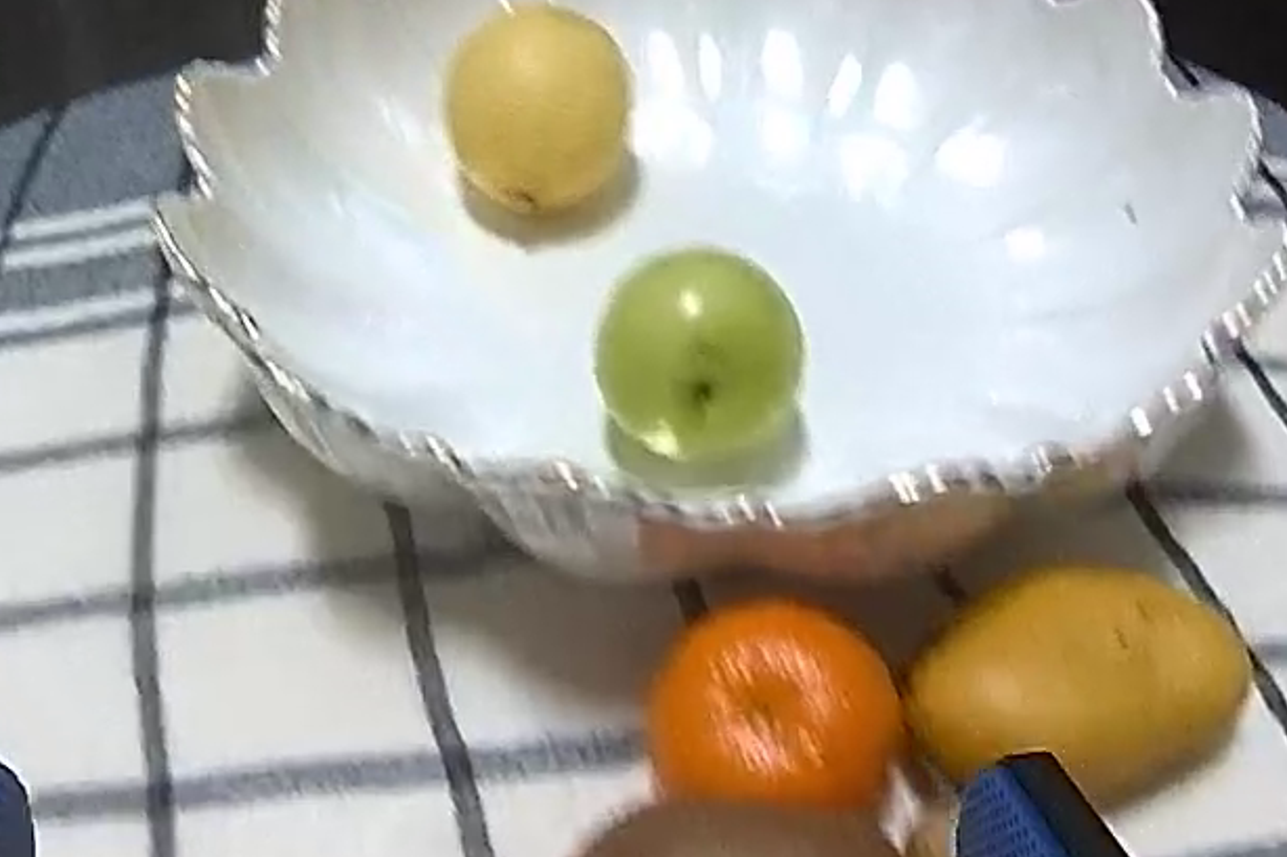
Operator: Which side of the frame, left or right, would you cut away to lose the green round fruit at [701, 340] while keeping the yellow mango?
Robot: left
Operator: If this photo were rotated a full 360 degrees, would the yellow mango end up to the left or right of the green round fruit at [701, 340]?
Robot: right
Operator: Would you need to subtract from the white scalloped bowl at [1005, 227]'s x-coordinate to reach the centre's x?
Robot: yes
